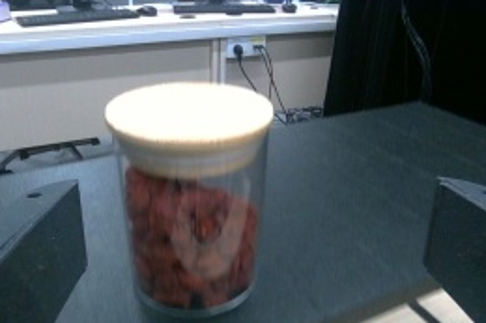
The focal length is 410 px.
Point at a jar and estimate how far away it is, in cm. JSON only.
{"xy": [187, 127], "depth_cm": 16.5}
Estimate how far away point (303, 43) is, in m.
1.773
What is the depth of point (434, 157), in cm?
33.9
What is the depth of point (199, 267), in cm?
17.9
